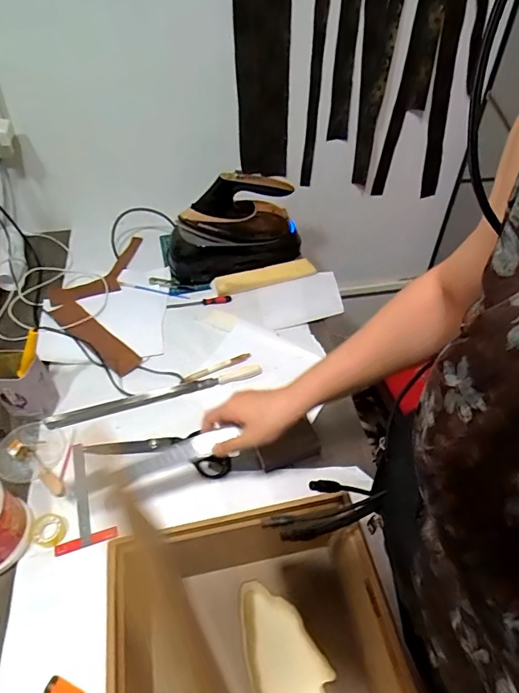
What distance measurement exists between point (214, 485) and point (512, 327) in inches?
21.40

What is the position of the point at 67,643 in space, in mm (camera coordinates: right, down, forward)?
(-232, 360, 549)

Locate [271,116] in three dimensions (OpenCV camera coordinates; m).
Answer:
(0.026, -0.510, 1.004)

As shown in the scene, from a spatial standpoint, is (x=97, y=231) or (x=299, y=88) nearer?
(x=299, y=88)

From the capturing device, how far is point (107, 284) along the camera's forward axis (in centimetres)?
92.2

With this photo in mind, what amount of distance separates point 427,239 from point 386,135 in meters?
0.356

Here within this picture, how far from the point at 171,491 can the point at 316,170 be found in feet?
2.723

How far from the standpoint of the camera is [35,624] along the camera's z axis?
22.09 inches

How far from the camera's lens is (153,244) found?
1.060 m

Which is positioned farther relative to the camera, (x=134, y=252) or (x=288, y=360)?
(x=134, y=252)

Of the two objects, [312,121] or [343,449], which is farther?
[312,121]

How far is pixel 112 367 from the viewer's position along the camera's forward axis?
2.634ft

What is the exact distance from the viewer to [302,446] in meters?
0.702

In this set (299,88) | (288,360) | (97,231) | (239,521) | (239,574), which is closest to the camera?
(239,521)

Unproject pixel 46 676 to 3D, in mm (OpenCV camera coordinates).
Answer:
(-247, 383, 526)

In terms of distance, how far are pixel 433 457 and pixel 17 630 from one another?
0.570 meters

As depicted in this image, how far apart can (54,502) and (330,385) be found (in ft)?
1.440

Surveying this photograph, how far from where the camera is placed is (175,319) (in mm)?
881

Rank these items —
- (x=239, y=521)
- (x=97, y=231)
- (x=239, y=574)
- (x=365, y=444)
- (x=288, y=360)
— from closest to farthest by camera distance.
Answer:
1. (x=239, y=521)
2. (x=239, y=574)
3. (x=365, y=444)
4. (x=288, y=360)
5. (x=97, y=231)

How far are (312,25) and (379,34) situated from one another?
13.9 centimetres

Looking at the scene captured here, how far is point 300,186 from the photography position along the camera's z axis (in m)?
1.118

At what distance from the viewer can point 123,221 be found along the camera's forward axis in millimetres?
1020

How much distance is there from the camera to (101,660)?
0.539 metres
